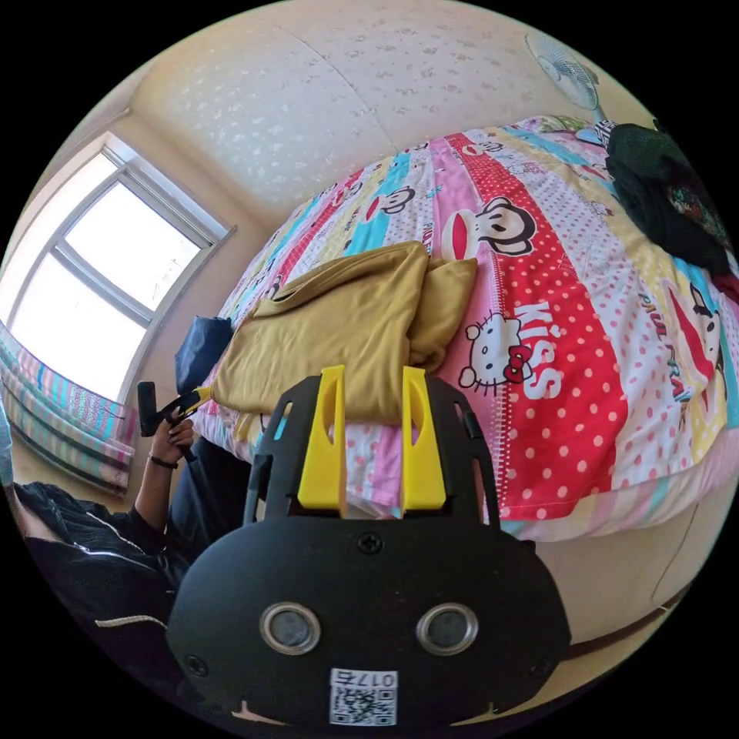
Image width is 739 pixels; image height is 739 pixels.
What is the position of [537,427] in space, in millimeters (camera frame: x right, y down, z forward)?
(129, 38, 132)

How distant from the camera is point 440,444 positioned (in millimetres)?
75

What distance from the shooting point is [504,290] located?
0.20m

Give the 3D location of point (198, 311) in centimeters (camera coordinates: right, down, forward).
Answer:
(-116.8, -44.8, 115.6)

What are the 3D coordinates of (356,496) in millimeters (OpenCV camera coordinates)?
(-13, 119, 198)

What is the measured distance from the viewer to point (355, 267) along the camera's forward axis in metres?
0.32

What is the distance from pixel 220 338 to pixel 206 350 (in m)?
0.06

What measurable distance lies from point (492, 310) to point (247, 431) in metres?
0.40

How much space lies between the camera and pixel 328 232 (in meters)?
0.59

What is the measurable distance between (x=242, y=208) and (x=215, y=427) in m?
1.79

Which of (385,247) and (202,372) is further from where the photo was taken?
(202,372)

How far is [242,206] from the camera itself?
1.23 metres

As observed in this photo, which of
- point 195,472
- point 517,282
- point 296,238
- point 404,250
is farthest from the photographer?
point 296,238

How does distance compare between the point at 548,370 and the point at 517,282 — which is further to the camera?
the point at 517,282

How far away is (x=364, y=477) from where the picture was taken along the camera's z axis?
0.652 ft

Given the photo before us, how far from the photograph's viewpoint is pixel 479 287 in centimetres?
22.1

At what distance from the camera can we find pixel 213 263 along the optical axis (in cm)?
118.2

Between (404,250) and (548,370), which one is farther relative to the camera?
(404,250)

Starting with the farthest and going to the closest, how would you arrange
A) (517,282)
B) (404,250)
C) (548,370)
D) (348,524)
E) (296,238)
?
1. (296,238)
2. (404,250)
3. (517,282)
4. (548,370)
5. (348,524)

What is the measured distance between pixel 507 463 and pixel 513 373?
7.4cm

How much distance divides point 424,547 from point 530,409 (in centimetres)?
15.0

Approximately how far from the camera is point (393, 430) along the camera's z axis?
20.4 cm

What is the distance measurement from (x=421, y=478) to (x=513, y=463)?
119 mm
